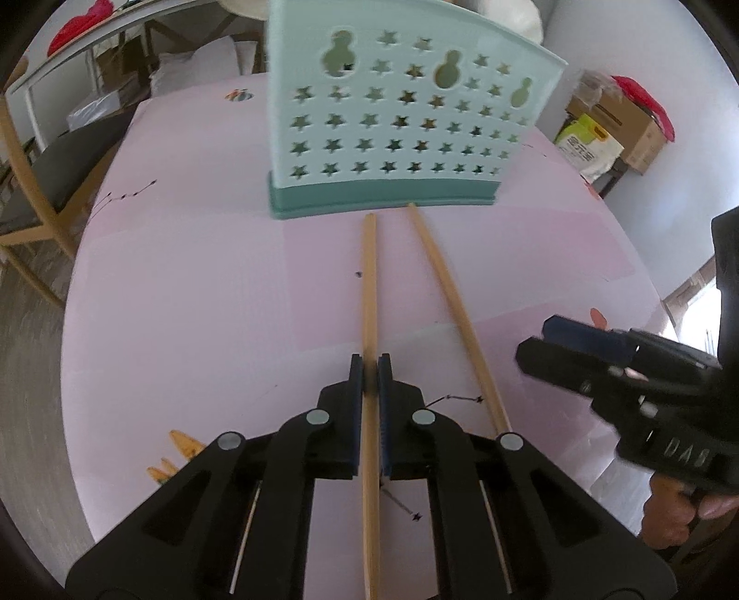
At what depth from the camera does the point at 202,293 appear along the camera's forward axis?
135mm

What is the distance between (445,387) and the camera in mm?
134

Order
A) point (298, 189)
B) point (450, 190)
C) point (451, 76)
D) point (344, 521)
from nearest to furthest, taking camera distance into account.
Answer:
point (344, 521), point (451, 76), point (298, 189), point (450, 190)

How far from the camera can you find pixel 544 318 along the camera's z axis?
0.17 metres

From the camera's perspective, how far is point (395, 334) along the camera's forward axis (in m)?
0.14

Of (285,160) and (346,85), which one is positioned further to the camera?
(285,160)

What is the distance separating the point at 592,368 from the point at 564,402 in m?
0.07

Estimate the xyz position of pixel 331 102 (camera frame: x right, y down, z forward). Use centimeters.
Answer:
(-2.0, -9.5, 11.8)

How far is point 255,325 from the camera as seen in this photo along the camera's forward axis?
0.436ft

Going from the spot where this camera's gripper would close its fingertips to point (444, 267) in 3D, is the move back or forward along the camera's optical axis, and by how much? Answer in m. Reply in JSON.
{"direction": "forward", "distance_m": 0.043}

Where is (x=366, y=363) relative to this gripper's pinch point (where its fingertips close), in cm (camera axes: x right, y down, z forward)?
(-0.2, -0.2, 0.3)

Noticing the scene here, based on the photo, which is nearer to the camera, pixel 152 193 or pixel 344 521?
pixel 344 521

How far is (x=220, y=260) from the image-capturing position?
14.8 cm

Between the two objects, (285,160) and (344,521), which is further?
(285,160)

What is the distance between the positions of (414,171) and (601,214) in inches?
12.34

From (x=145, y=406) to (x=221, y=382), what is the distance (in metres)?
0.05

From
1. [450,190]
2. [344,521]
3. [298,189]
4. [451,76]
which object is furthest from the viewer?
[450,190]

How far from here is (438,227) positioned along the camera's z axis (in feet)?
0.64

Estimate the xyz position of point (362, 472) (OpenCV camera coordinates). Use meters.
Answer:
(-0.004, 0.078, 0.107)

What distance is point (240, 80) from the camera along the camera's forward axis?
315mm

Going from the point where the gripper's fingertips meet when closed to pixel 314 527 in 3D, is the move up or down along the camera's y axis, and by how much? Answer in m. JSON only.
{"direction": "down", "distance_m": 0.065}

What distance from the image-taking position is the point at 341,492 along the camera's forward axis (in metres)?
0.10

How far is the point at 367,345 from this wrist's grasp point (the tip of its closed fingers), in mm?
12

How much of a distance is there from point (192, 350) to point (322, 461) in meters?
0.10

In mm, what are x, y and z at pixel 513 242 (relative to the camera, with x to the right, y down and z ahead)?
(114, -41, 205)

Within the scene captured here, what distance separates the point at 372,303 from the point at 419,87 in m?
0.12

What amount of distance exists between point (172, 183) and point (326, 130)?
14.3cm
